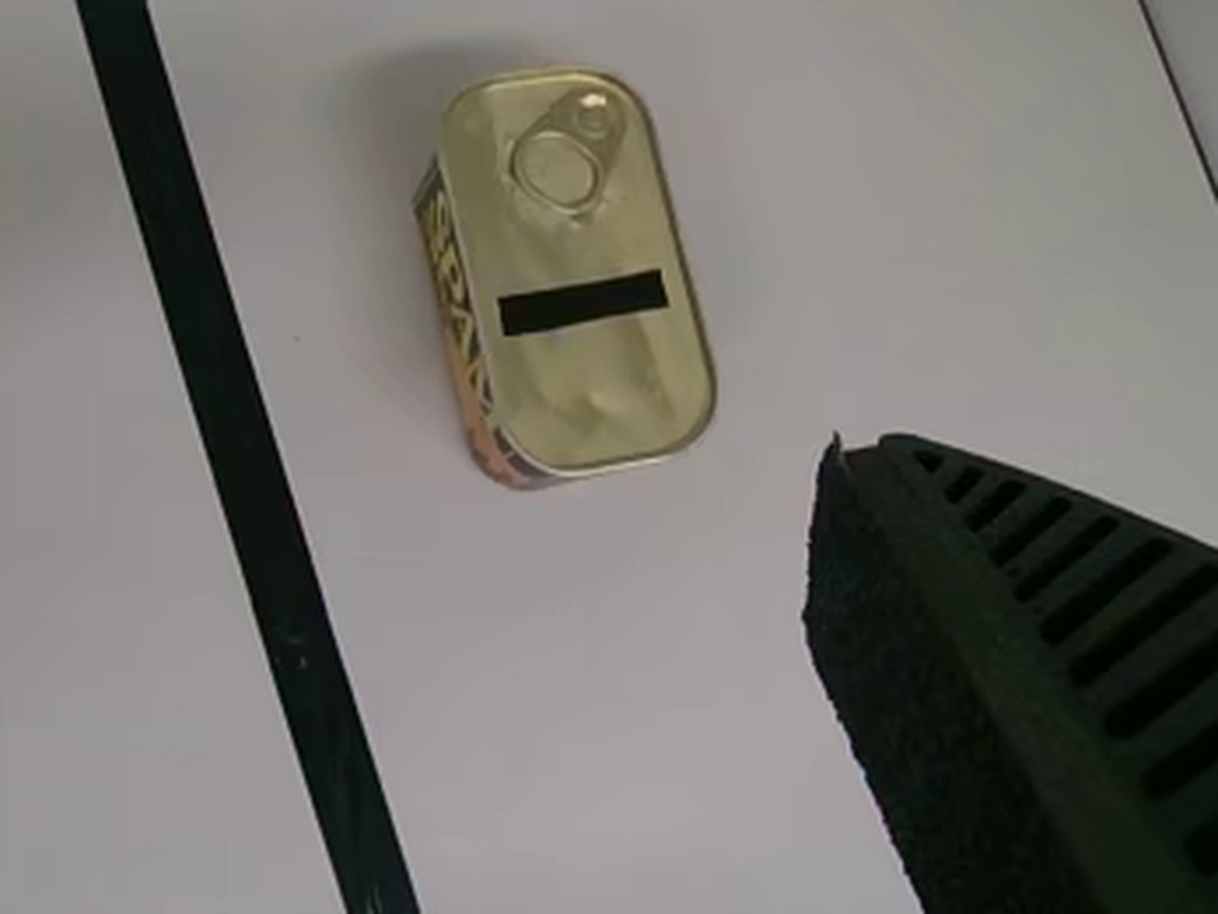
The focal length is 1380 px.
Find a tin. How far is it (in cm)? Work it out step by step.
Pixel: (544, 208)
Edge pixels: (509, 74), (606, 468)
Size in pixels = √((606 - 509)² + (468 - 74)²) = 406 px
Real size ≈ 10.0 cm
Depth = focal length × real size / size in pixels = 1380 × 10.0 / 406 = 34.0 cm
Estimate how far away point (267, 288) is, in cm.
36.7
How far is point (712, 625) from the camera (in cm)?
37.2
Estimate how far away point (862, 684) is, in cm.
10.5
